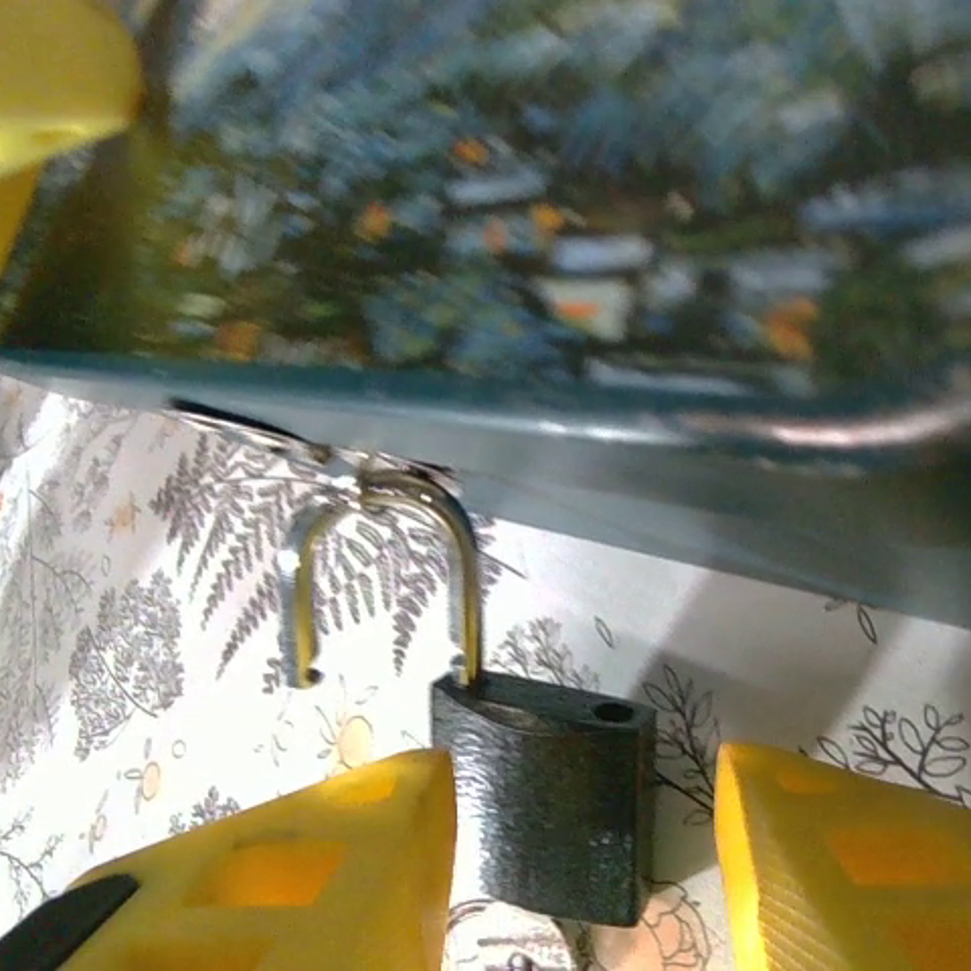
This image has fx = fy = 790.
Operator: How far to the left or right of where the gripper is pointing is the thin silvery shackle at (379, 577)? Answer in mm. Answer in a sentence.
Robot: Seen from the wrist camera, the thin silvery shackle at (379, 577) is offset from the fingertips by 42 mm to the left.
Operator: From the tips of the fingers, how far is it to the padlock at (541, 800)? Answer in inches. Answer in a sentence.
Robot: The separation between the fingertips and the padlock at (541, 800) measures 0.5 in.
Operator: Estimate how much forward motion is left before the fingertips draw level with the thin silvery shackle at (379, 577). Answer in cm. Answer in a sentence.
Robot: The forward distance from the fingertips along the gripper's axis to the thin silvery shackle at (379, 577) is 7.3 cm.
